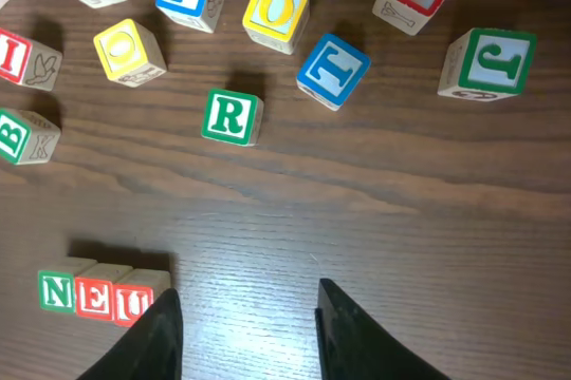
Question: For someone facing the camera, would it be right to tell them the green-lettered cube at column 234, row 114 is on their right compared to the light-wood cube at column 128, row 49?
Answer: no

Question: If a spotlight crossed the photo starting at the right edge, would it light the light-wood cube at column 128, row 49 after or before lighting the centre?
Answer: after

